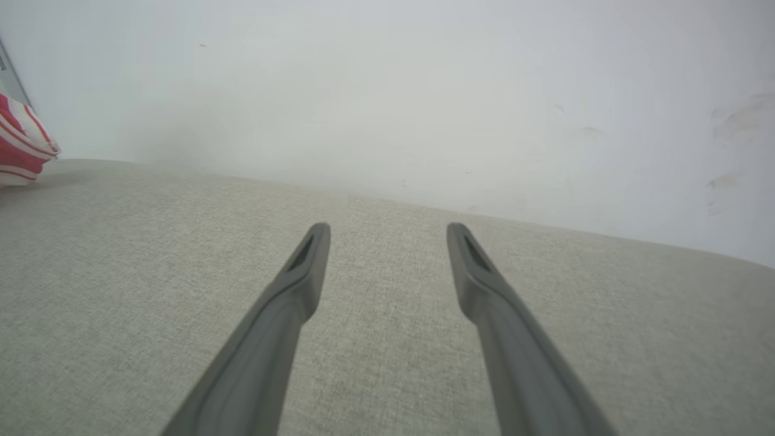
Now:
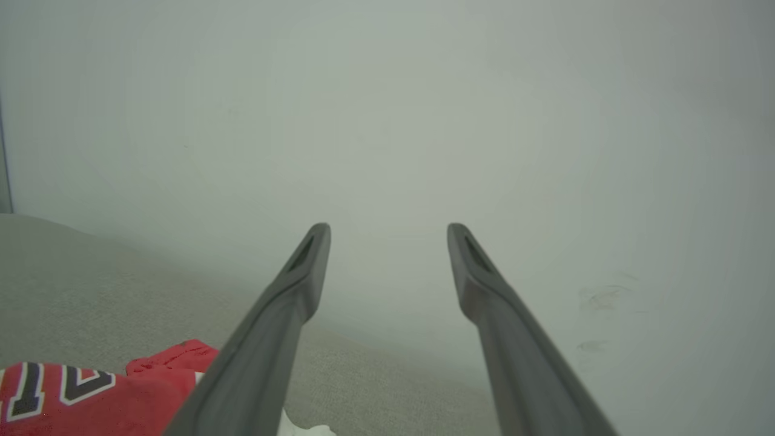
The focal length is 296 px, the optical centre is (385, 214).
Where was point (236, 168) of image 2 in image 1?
[261, 51]
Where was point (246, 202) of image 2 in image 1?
[283, 91]
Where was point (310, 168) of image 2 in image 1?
[347, 23]
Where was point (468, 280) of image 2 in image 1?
on the gripper
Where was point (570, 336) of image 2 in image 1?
[701, 171]
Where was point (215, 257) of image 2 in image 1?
[267, 166]
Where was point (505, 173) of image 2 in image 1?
out of view
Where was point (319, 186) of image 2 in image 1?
[363, 45]
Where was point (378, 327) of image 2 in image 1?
[457, 205]
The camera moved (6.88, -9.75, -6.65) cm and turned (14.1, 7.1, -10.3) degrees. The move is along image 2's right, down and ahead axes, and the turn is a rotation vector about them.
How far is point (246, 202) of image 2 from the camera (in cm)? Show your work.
In image 1: (283, 91)
Lens distortion: small
Without the rotation = (283, 91) rotated by (-14.1, -7.1, 10.3) degrees = (267, 148)
Parallax in y = 148 - 202 = -54 px
Pixels from centre = 148 - 214 = -66 px
Depth = (focal length * move down - pixels from centre * move ahead) / parallax = (296 * (-9.75) - (-66) * (-6.65)) / (-54) = (-2886 - 438.9) / (-54) = -3324.9 / (-54) = 61.6 cm
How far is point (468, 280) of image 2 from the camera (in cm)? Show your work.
In image 1: it moves with the camera, so can't triangulate
Depth by eye: about 8.4 cm
